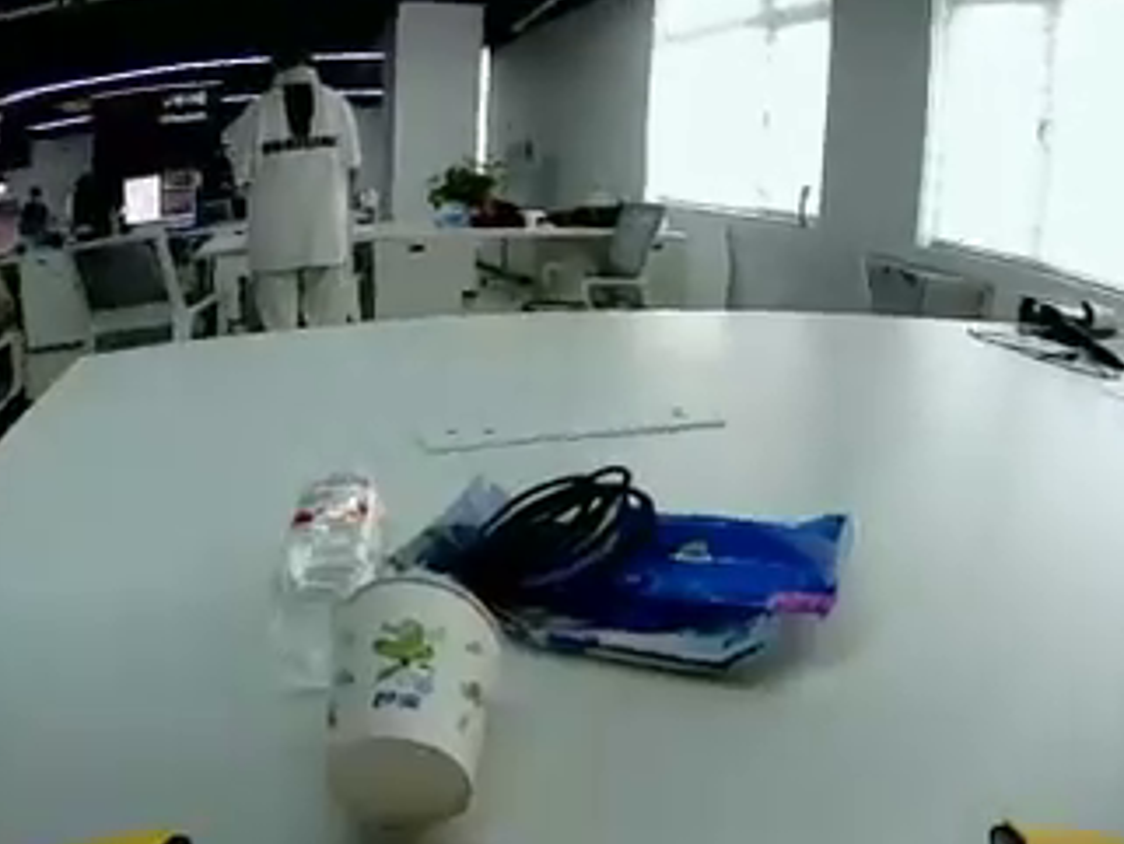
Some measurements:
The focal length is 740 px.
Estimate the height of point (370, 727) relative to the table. Relative to the table, the height of point (370, 727) is 5.1cm.
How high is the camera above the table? The camera is 21.6cm above the table.
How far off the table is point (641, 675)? Measured up from the table, point (641, 675) is at 0.0cm.
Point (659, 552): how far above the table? Measured up from the table, point (659, 552) is at 2.5cm.
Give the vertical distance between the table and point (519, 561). Point (519, 561) is 2.8cm above the table.
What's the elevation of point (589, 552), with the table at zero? Point (589, 552) is 3.7cm above the table.
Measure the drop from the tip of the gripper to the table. The tool tip's height over the table is 11.8cm.
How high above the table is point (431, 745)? Measured up from the table, point (431, 745) is at 4.7cm.
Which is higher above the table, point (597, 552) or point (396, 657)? The one that's higher is point (396, 657).
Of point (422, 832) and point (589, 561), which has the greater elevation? The one that's higher is point (589, 561).
